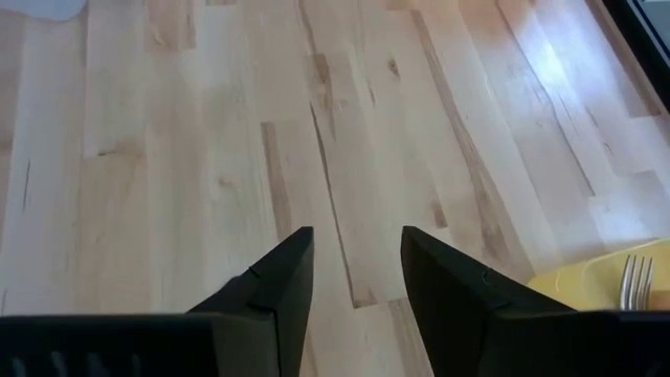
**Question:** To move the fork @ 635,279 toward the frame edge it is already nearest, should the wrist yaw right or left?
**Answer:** left

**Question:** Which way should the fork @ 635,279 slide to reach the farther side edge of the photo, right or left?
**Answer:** left

